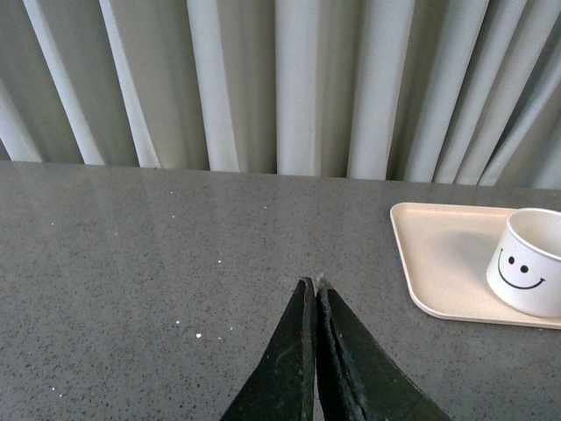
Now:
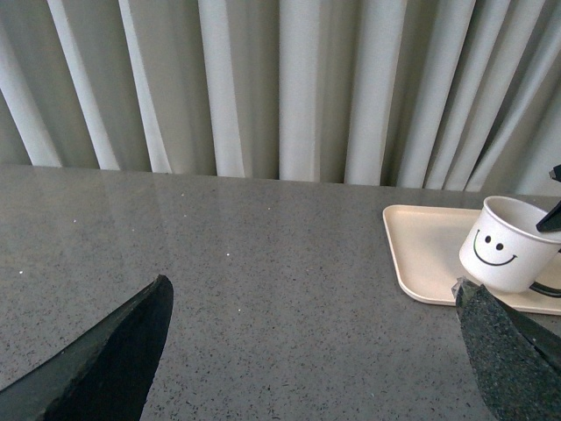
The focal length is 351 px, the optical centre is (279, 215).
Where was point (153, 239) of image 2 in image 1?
[138, 245]
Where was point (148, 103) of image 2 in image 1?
[131, 92]
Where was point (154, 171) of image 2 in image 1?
[142, 165]
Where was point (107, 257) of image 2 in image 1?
[85, 266]
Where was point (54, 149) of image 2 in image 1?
[33, 143]
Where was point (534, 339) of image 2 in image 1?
on the gripper
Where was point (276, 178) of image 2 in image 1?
[273, 172]
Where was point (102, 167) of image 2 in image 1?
[85, 162]
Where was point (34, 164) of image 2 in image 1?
[12, 159]
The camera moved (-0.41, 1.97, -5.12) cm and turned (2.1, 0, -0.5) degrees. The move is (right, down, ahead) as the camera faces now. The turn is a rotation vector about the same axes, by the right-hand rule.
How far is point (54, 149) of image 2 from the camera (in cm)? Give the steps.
In image 1: (33, 143)
Lens distortion: small
With the camera's turn undone = (33, 143) rotated by (-2.1, 0, 0.5) degrees = (35, 154)
Parallax in x = 35 - 54 = -19 px
Pixels from centre = 35 - 279 = -244 px
Depth = (focal length × move right - pixels from centre × move ahead) / parallax = (351 × (-0.41) - (-244) × (-5.12)) / (-19) = (-143.91 - 1249.28) / (-19) = -1393.19 / (-19) = 73.3 cm
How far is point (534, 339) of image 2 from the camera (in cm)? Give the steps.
In image 1: it moves with the camera, so can't triangulate
Depth by eye ≈ 7.4 cm
